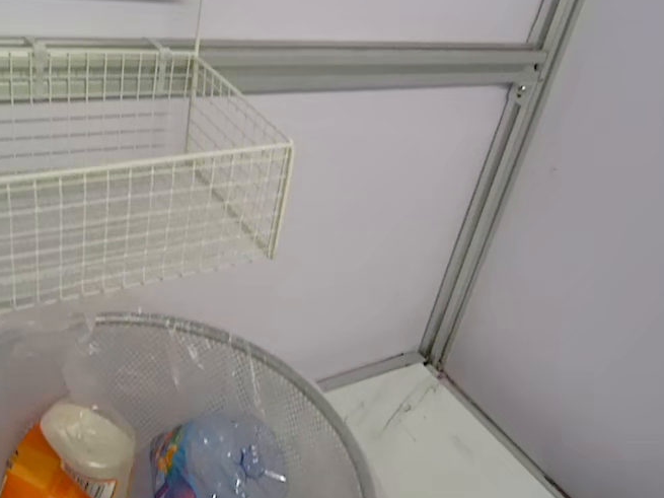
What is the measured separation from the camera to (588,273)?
2.653 ft

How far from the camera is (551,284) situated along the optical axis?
0.849m

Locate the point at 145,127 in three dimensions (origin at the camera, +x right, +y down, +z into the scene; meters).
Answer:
(-0.154, -0.091, 0.558)

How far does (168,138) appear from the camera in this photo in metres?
0.577

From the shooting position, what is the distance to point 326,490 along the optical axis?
395 mm

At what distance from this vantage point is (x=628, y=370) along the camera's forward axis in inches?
30.97

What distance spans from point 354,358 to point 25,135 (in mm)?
534

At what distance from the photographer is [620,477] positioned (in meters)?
0.807

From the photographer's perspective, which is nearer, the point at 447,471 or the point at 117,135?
the point at 117,135

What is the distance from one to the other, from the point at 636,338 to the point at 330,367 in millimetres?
362

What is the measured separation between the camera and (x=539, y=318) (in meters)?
0.868

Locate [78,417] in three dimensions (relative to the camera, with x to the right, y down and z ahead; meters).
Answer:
(-0.166, 0.103, 0.429)

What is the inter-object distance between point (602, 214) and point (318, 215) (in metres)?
0.317

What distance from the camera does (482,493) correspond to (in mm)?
773

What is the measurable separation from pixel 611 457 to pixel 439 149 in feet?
1.293

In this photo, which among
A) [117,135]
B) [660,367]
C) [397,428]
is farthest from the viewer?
[397,428]

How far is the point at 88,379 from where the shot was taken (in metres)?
0.432

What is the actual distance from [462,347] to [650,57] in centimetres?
41.8

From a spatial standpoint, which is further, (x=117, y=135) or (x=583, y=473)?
(x=583, y=473)

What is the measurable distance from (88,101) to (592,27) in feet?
1.767

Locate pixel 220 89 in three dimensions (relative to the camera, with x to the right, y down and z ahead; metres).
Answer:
(-0.094, -0.121, 0.574)

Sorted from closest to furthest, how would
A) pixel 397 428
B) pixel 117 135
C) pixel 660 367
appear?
pixel 117 135, pixel 660 367, pixel 397 428

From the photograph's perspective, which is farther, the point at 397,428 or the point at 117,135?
the point at 397,428
